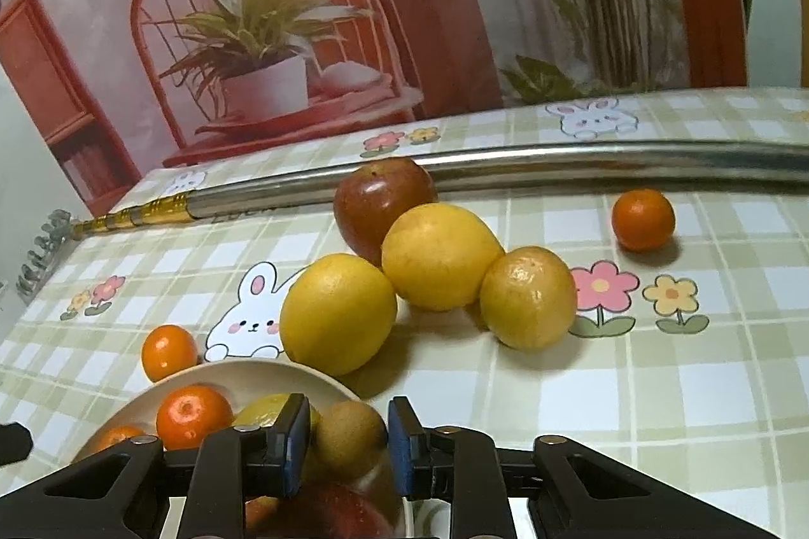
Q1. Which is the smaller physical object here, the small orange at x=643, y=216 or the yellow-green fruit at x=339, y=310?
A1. the small orange

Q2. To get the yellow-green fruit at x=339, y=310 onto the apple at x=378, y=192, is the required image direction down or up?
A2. up

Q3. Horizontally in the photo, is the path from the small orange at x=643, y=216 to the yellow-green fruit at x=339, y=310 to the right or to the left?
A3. left

